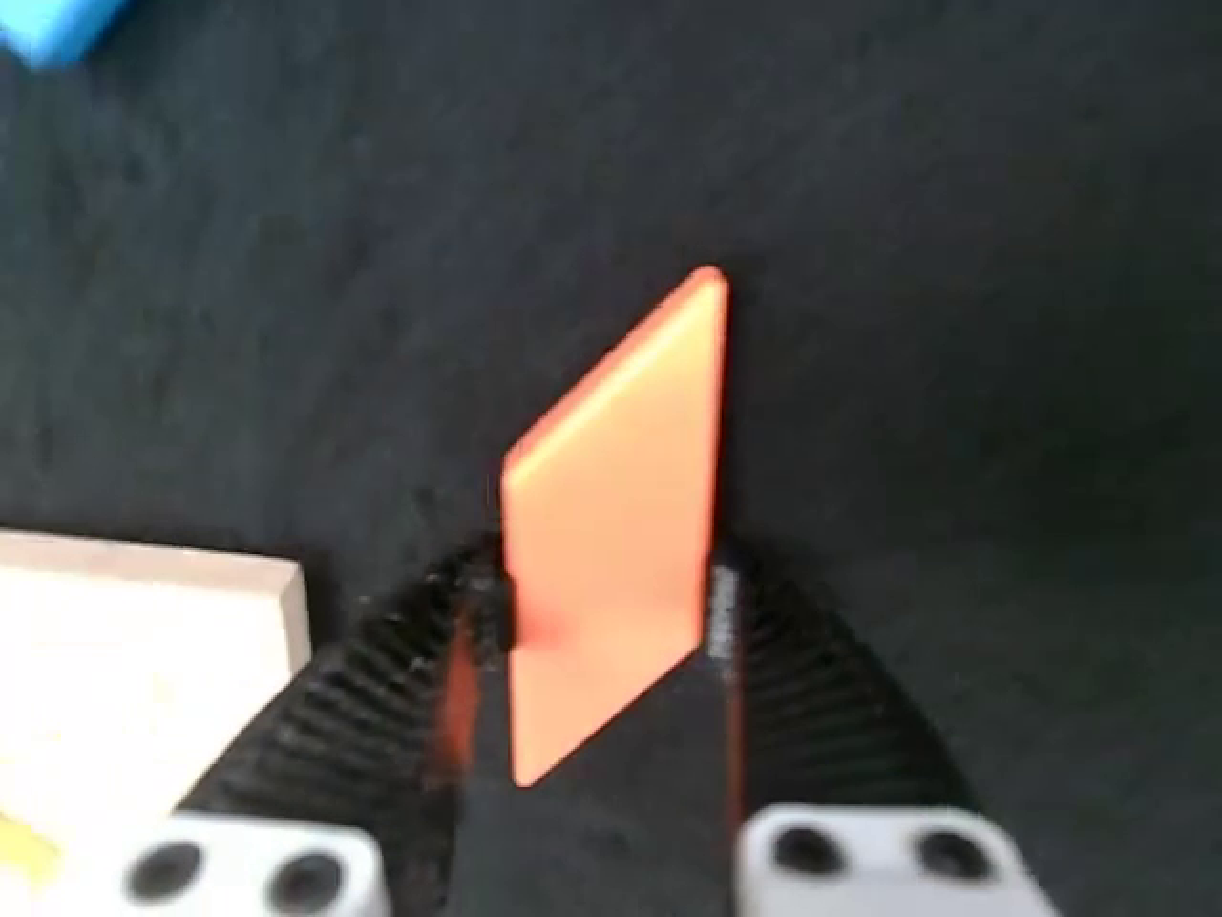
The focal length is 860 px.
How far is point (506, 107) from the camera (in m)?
0.098
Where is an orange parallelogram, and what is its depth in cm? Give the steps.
Pixel: (608, 486)
Edge pixels: (503, 518), (711, 532)
Span in pixels = √((711 - 503)² + (532 - 518)²) = 208 px
Real span ≈ 2.8 cm
Distance = focal length · real span / span in pixels = 860 · 2.8 / 208 = 11.6 cm
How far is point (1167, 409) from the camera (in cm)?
11.2
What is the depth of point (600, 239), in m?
0.105
